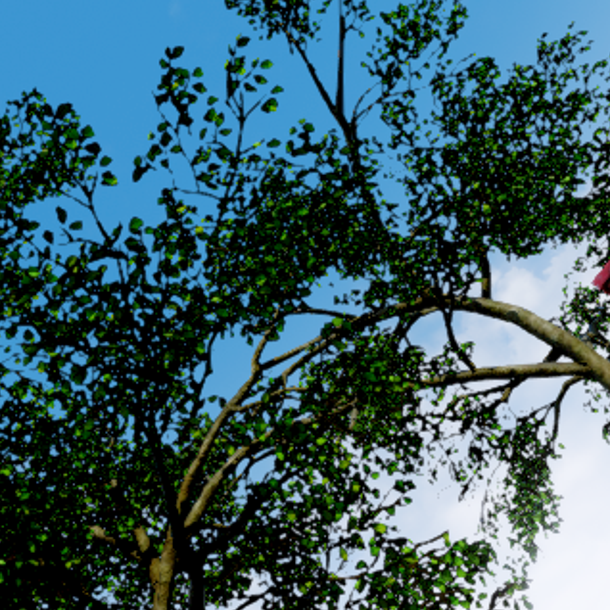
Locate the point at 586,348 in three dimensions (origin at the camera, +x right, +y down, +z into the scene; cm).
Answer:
(1030, 166, 2346)

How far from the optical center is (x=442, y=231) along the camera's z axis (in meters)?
19.8

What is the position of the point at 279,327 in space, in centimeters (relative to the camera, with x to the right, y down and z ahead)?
(-30, 24, 640)

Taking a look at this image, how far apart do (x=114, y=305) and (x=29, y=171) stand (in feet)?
25.5

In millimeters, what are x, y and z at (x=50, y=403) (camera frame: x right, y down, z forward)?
(-3371, 1307, 7817)

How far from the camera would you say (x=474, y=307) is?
25980mm

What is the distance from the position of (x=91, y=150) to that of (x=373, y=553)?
15.2 ft

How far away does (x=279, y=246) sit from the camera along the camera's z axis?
21.1 ft

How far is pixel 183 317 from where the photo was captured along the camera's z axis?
18.9ft

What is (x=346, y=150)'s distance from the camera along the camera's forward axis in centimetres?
642

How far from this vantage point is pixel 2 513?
9.61 m

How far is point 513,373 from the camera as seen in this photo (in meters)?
23.6

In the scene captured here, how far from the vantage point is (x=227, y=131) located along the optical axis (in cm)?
658

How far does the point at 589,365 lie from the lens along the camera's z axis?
2312 centimetres

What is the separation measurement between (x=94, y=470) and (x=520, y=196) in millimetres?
15103
